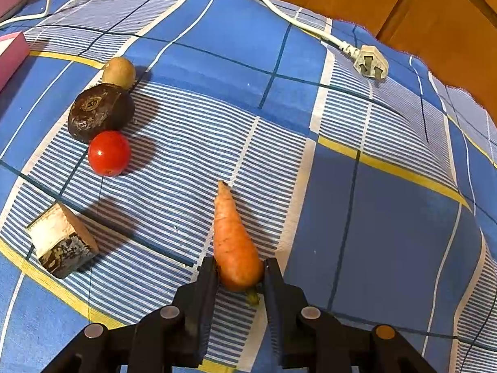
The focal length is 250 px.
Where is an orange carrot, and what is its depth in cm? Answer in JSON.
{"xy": [235, 240], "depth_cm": 11.8}
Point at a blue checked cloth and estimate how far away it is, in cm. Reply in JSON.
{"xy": [387, 219], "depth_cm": 14.9}
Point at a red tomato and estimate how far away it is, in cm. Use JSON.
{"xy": [109, 153], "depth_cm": 11.8}
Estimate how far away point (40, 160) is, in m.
0.127
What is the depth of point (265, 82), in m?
0.179
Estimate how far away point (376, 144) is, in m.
0.162
